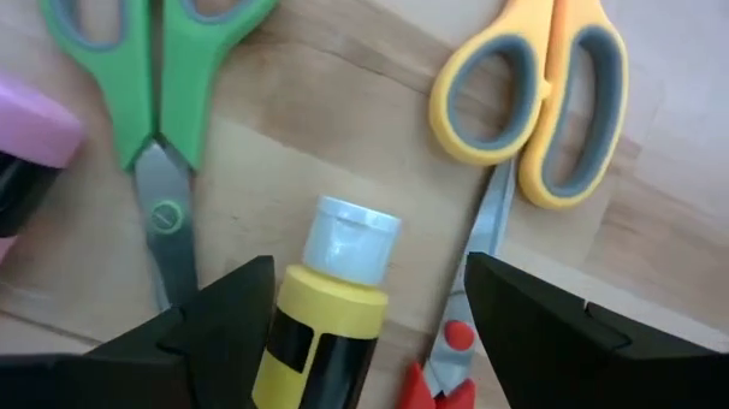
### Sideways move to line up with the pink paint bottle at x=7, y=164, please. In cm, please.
left by 9.7 cm

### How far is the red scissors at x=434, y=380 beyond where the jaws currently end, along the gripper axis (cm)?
1.8 cm

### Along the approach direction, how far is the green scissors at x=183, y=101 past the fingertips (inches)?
1.2 in

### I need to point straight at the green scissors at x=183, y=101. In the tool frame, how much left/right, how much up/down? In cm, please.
left by 6.0 cm, up by 4.4 cm

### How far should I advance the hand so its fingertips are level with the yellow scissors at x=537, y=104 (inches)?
1.7 in

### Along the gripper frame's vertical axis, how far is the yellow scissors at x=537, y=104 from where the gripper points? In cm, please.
up by 4.3 cm

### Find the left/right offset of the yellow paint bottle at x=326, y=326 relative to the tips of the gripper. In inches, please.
left by 0.6 in

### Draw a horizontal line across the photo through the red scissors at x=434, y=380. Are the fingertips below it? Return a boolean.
false

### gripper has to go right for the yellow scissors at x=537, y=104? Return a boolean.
true

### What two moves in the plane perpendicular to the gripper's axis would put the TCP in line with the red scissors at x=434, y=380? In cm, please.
right by 2.4 cm, down by 5.5 cm

